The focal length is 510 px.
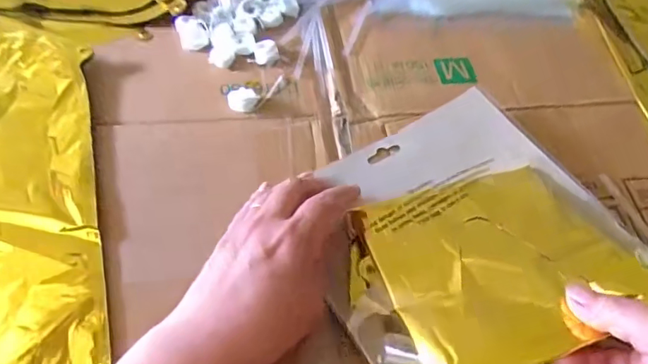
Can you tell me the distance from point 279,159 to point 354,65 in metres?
0.125

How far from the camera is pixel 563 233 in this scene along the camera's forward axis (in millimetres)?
315

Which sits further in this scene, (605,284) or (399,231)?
(399,231)

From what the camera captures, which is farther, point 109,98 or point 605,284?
point 109,98

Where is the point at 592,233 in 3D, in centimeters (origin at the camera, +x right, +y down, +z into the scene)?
(16.4, 3.1, 31.2)

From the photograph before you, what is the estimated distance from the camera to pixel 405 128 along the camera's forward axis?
0.407 m

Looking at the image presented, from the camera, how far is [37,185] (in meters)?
0.358

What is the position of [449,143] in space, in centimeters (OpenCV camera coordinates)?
(9.6, -3.0, 39.2)

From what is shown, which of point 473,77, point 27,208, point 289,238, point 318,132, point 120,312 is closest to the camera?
point 289,238

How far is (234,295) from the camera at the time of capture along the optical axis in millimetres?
262

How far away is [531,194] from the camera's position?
1.112ft

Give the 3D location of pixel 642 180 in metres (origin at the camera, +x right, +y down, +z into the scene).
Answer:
(0.246, -0.001, 0.394)

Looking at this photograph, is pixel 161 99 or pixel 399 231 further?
pixel 161 99

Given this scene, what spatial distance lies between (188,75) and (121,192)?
4.86 inches

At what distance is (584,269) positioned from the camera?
0.962 ft

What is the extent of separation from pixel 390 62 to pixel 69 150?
0.896 ft

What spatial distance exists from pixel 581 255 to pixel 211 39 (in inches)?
13.43

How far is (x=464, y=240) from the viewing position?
32.2cm

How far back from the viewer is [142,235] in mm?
348

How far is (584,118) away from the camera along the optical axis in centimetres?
43.2

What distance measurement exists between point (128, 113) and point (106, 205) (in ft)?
0.275

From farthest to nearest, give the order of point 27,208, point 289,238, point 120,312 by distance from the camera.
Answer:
point 27,208, point 120,312, point 289,238

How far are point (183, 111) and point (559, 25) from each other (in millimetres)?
355
